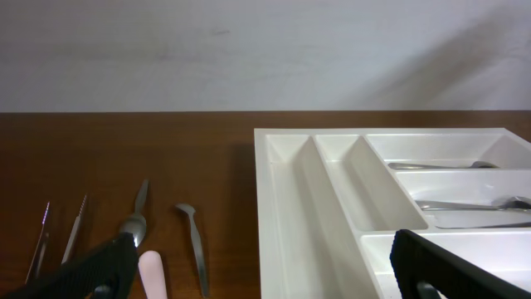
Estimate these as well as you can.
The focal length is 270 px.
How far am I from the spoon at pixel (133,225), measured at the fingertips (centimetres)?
It measures 26.4cm.

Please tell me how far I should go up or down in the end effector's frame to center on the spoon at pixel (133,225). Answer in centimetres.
The up/down offset of the spoon at pixel (133,225) from the tool axis, in the tool frame, is 14.0cm down.

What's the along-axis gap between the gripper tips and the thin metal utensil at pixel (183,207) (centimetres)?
Still 20.7cm.

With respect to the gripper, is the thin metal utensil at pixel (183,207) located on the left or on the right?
Going by the photo, left.

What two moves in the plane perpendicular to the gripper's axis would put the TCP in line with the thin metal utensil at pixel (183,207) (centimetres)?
It's 10.6cm left and 14.6cm down in the gripper's frame.

